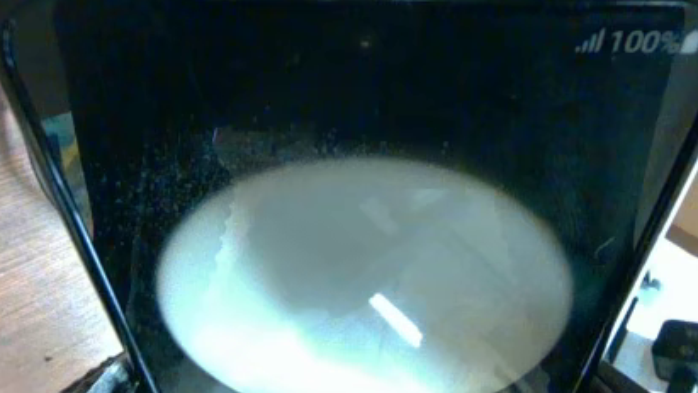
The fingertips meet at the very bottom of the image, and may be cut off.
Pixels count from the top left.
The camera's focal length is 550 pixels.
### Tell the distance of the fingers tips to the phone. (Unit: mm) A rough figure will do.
52

